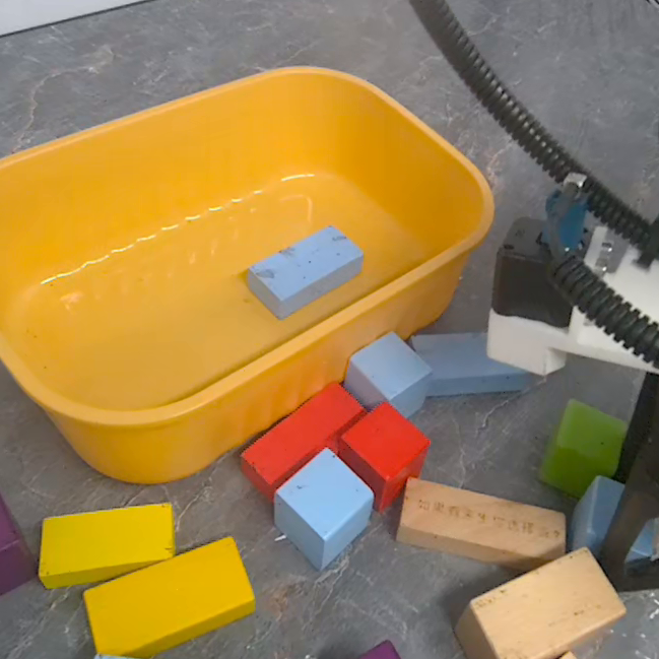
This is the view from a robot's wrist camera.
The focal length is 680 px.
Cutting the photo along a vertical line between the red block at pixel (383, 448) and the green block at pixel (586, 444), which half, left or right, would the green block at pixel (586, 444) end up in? right
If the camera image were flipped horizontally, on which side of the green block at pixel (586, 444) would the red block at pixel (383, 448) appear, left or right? right
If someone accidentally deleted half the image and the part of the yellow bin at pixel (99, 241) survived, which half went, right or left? right
